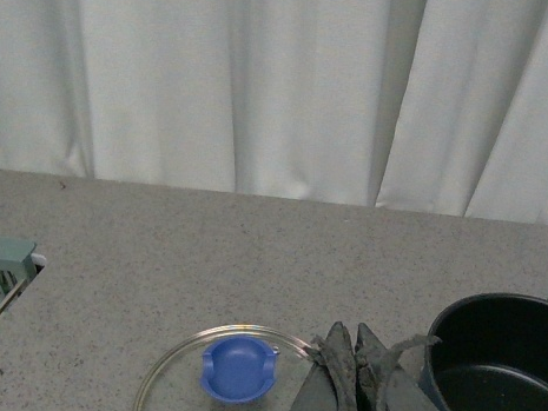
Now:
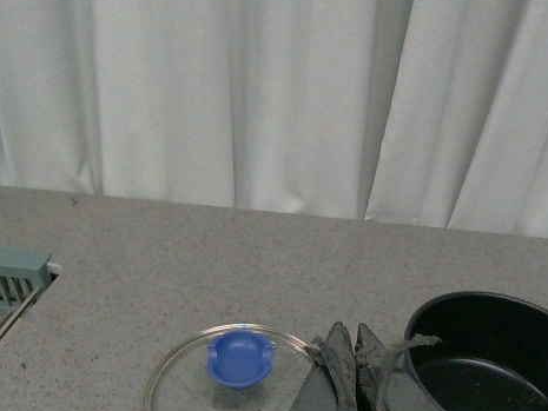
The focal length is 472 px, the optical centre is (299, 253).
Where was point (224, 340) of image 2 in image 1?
[221, 348]
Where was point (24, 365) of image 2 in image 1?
[1, 371]
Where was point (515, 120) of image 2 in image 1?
[545, 99]
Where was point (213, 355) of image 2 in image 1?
[209, 365]
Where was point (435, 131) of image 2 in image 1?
[455, 110]
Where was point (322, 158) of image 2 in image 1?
[330, 140]
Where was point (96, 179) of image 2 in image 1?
[86, 162]
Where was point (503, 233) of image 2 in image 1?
[525, 223]
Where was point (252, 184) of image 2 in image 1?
[255, 167]
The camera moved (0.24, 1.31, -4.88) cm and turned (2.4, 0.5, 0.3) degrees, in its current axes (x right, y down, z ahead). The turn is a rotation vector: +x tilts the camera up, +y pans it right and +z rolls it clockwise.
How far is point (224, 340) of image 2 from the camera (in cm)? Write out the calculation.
Same point in image 1: (221, 348)
Lens distortion: small
With the camera's turn undone = (221, 348) rotated by (-2.4, -0.5, -0.3) degrees = (217, 369)
Disparity in y = 369 - 340 = 29 px
Pixels from centre = 369 - 253 = 116 px
Depth = (focal length * move down - pixels from centre * move ahead) / disparity = (472 * 1.31 - 116 * (-4.88)) / 29 = (618.32 - (-566.08)) / 29 = 1184.4 / 29 = 40.8 cm
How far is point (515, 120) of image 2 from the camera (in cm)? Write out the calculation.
Same point in image 1: (545, 99)
Lens distortion: small
With the camera's turn undone = (545, 99) rotated by (-2.4, -0.5, -0.3) degrees = (536, 120)
Disparity in x = 536 - 515 = 21 px
Pixels from centre = 536 - 299 = 237 px
Depth = (focal length * move right - pixels from centre * move ahead) / disparity = (472 * 0.24 - 237 * (-4.88)) / 21 = (113.28 - (-1156.56)) / 21 = 1269.84 / 21 = 60.5 cm
